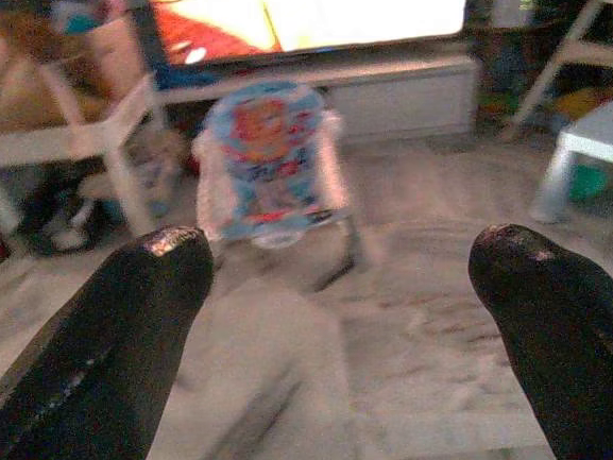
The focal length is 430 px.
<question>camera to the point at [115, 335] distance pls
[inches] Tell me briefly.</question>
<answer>Approximately 2.6 inches.</answer>
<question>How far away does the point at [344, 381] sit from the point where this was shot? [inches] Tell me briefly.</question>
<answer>Maybe 36.3 inches.</answer>
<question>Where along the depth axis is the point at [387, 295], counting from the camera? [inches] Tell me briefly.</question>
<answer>Approximately 42.9 inches.</answer>
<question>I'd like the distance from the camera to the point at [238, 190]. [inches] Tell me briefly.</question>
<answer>45.1 inches from the camera.</answer>
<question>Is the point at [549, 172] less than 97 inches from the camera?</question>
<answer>Yes</answer>
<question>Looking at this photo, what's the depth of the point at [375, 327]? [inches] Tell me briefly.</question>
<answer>Maybe 40.0 inches.</answer>
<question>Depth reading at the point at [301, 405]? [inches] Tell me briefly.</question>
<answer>That's 35.2 inches.</answer>
